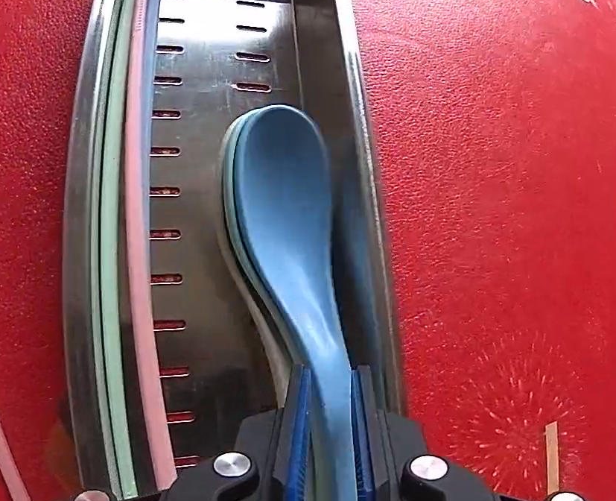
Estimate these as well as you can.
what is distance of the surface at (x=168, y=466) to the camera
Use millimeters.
129 millimetres
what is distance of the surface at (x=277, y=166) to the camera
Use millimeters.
149 millimetres
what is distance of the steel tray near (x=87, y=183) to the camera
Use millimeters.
113 millimetres
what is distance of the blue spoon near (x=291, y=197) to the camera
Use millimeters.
150 millimetres
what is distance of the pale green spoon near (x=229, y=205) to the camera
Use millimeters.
144 millimetres
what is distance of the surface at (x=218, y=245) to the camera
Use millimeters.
164 millimetres
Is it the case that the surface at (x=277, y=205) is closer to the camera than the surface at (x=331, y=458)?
No
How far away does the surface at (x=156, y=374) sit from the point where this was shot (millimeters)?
138 millimetres
